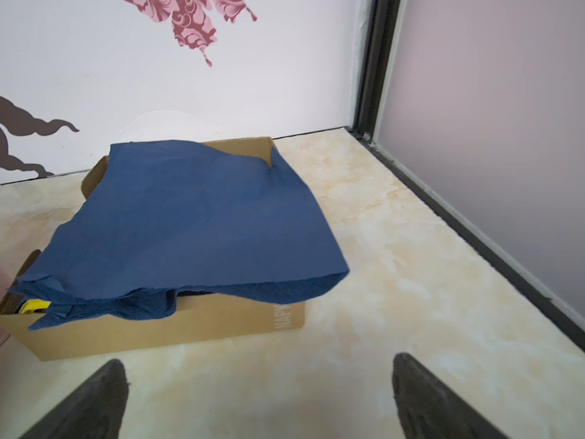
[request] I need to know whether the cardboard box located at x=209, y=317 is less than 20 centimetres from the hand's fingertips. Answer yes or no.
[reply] yes
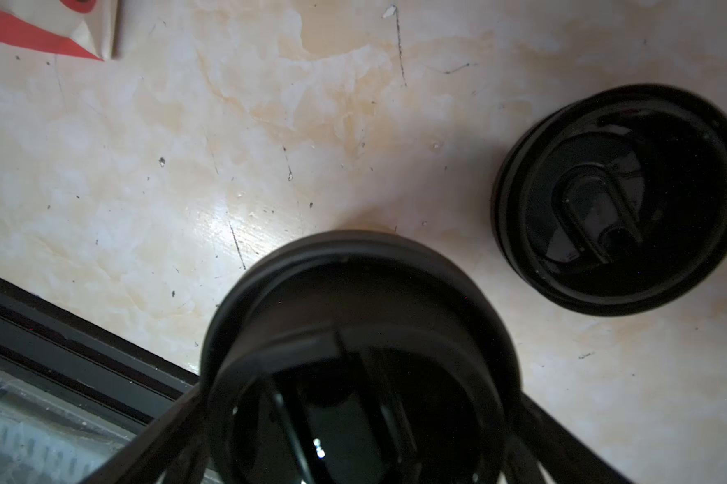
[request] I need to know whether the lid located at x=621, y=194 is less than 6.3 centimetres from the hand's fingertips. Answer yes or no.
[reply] no
